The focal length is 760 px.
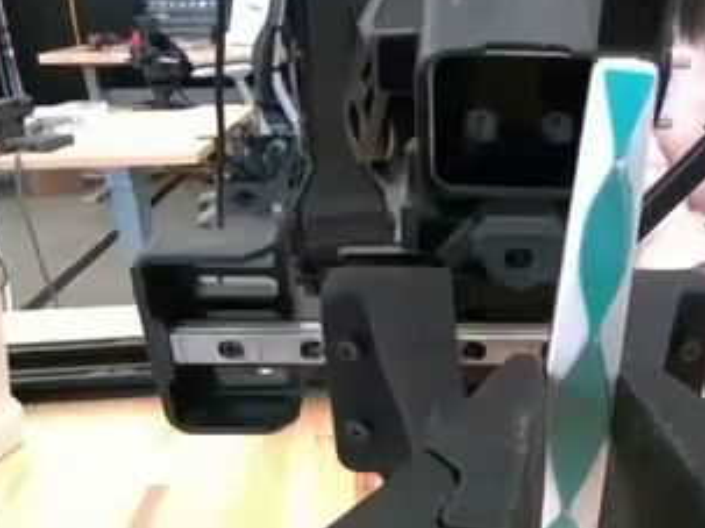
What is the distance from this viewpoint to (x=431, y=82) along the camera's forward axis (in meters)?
0.169

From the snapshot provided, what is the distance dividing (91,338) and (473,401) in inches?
26.14

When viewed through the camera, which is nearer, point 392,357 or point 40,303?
point 392,357

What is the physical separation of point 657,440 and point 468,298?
115 mm

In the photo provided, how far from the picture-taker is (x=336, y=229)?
1.876 ft

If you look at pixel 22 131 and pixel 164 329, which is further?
pixel 22 131

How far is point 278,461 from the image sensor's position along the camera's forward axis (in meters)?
0.532

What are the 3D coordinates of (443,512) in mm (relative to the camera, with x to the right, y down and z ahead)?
(8, 21, 63)

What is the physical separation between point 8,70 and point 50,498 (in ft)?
14.264

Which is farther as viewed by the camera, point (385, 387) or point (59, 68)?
point (59, 68)

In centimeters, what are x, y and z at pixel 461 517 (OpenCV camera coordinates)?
(0.9, 2.1, 6.2)

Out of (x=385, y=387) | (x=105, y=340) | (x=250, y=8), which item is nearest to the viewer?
(x=385, y=387)

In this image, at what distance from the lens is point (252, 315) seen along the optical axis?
0.663 ft

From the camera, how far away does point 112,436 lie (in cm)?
58.9

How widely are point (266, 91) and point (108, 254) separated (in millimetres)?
970

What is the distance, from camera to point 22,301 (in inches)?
113.60

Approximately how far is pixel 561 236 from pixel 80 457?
0.479 meters

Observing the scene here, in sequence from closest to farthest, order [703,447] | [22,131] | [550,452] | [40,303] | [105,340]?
1. [703,447]
2. [550,452]
3. [105,340]
4. [22,131]
5. [40,303]

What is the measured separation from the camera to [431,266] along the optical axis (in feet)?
0.620

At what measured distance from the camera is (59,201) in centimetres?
389.0

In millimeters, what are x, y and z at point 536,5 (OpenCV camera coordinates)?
(42, -60, 168)

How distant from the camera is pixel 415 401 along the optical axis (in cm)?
16.0

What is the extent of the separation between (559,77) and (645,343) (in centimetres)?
6.3
